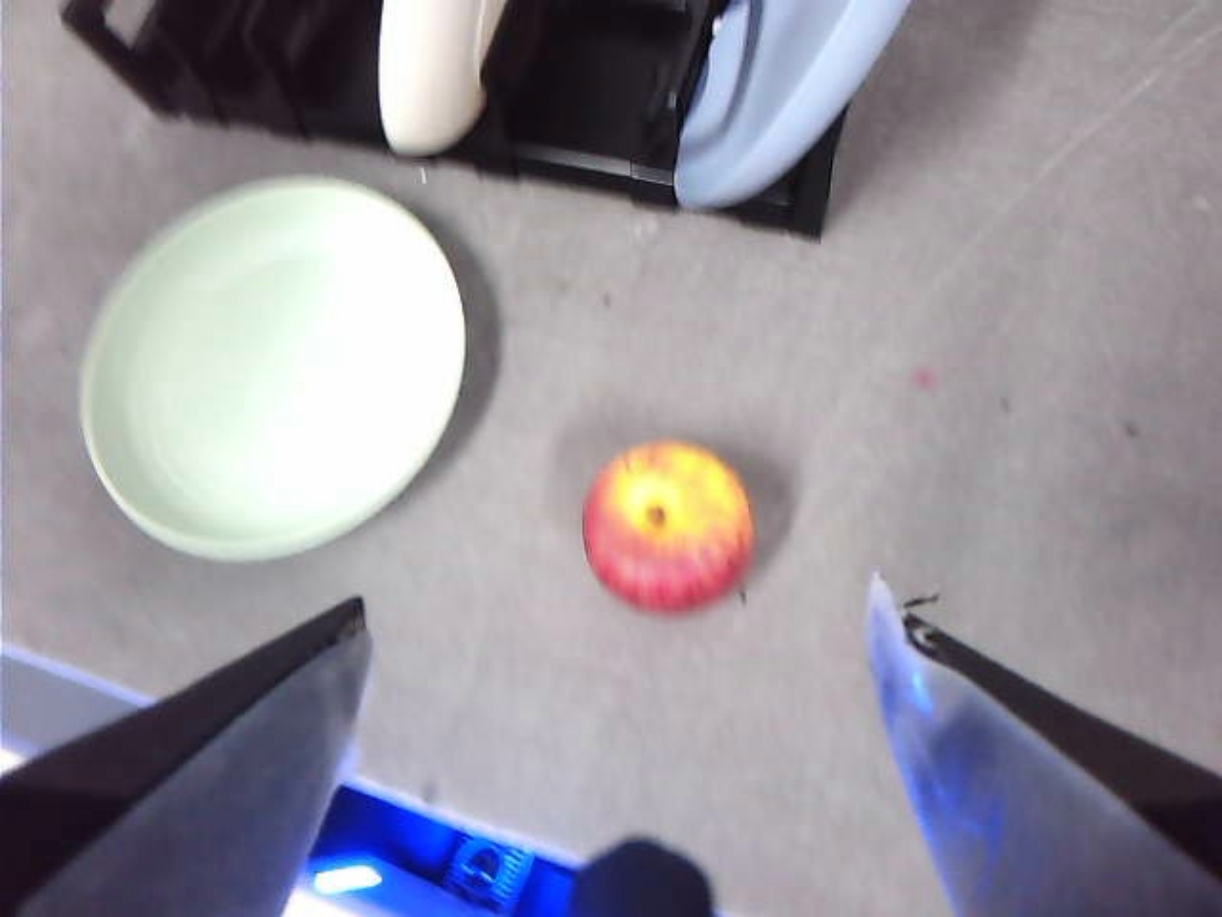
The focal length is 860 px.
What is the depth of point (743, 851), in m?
0.358
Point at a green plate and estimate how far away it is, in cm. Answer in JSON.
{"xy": [277, 348], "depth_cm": 45.1}
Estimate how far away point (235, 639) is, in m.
0.413
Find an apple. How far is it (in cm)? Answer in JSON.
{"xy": [669, 530], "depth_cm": 33.9}
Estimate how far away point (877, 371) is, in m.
0.405
